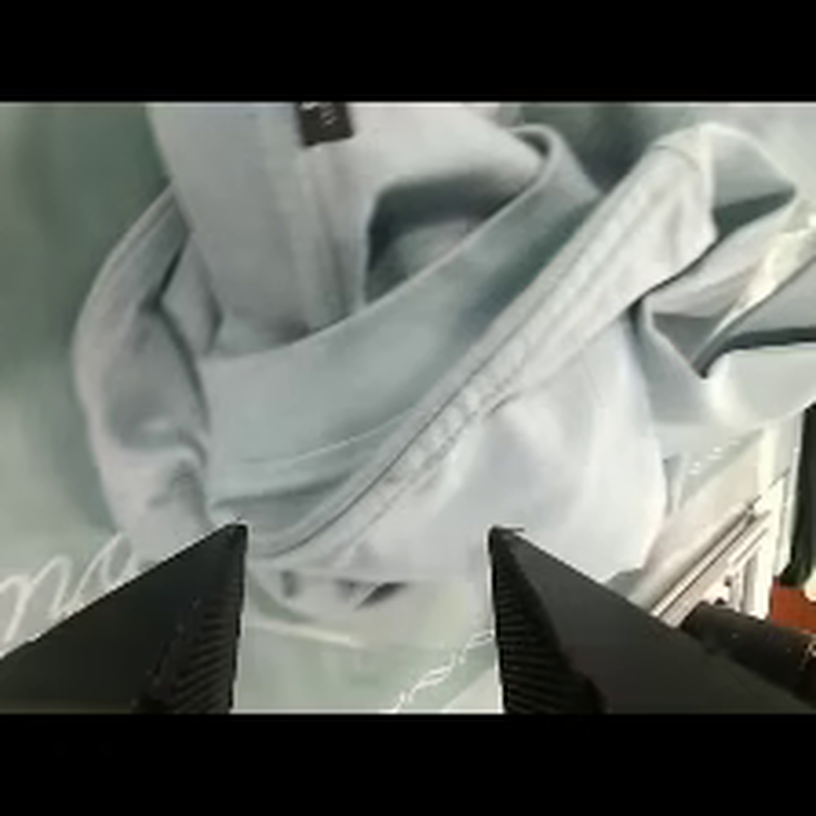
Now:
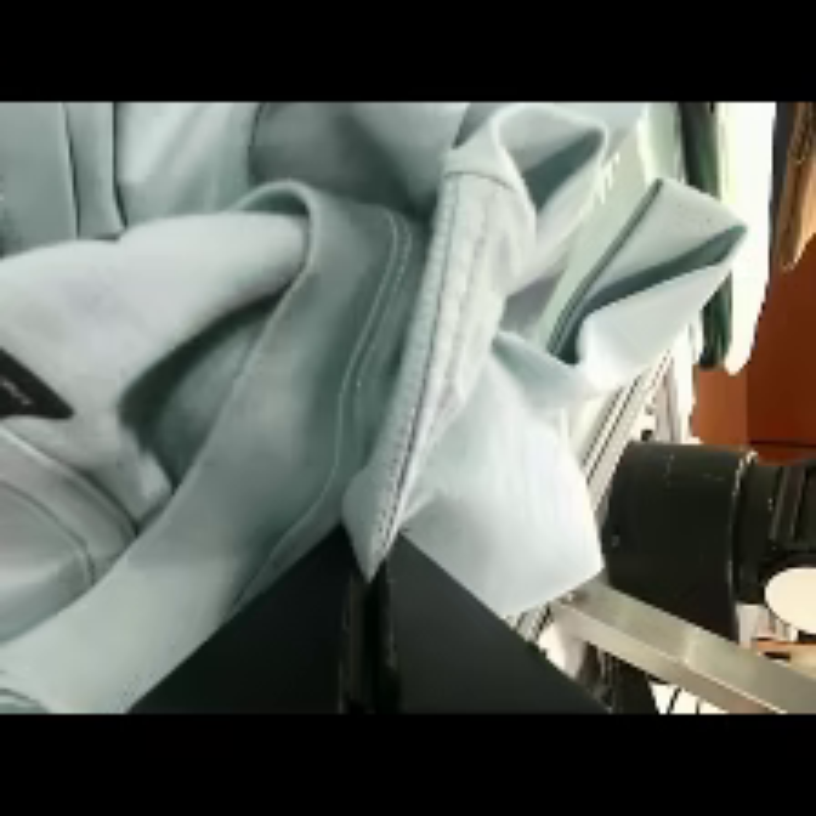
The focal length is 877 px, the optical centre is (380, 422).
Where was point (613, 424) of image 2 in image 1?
[695, 578]
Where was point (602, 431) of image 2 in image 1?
[685, 578]
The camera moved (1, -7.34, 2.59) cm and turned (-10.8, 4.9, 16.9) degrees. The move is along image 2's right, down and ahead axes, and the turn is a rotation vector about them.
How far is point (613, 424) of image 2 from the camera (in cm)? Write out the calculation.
In image 1: (695, 578)
Lens distortion: small
With the camera's turn undone = (695, 578) rotated by (10.8, -4.9, -16.9) degrees = (618, 328)
Shift in y = 328 - 424 = -96 px
Pixels from centre = 328 - 422 = -94 px
Depth = (focal length * move down - pixels from centre * move ahead) / shift = (877 * (-7.34) - (-94) * 2.59) / (-96) = (-6437.18 - (-243.46)) / (-96) = -6193.72 / (-96) = 64.5 cm
